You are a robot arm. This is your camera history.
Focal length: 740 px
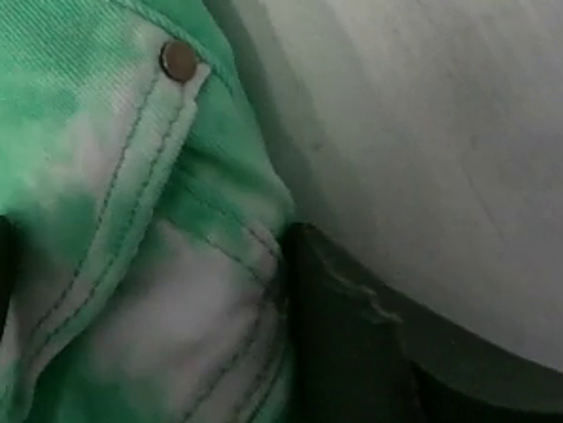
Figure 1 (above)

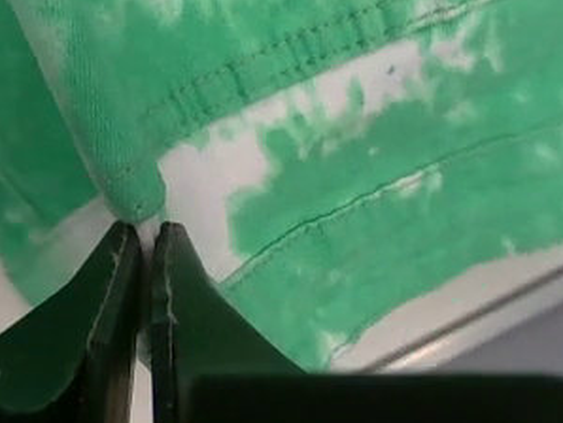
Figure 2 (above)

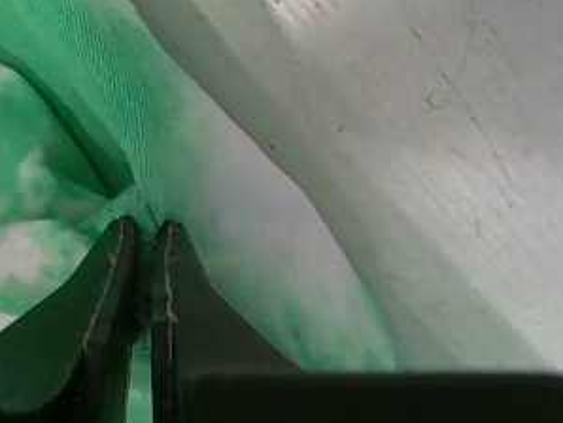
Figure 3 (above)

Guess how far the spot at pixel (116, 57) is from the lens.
Around 0.156 meters
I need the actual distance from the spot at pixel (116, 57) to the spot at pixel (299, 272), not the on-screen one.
Around 0.064 meters
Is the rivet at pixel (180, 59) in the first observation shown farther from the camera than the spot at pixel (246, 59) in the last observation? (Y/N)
N
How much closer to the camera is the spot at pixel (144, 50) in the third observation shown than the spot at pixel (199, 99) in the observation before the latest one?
0.052 meters
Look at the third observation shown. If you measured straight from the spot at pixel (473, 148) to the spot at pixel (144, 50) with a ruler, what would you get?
Around 0.074 meters
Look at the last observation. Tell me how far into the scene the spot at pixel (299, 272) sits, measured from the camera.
Around 0.174 meters
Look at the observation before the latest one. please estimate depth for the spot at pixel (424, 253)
Around 0.256 meters
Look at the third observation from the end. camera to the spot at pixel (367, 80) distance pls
Around 0.134 meters
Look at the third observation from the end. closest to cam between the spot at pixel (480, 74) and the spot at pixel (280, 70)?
The spot at pixel (480, 74)
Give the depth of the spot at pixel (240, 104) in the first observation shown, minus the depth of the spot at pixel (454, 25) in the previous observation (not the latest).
-0.095 meters
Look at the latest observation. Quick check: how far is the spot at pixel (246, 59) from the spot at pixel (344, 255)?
Around 0.054 meters
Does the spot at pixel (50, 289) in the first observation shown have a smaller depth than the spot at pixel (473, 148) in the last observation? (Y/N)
Y
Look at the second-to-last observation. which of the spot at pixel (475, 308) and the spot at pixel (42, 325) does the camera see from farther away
The spot at pixel (475, 308)
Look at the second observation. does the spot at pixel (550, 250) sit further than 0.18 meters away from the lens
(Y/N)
Y
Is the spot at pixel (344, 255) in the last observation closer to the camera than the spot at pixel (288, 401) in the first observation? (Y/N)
N
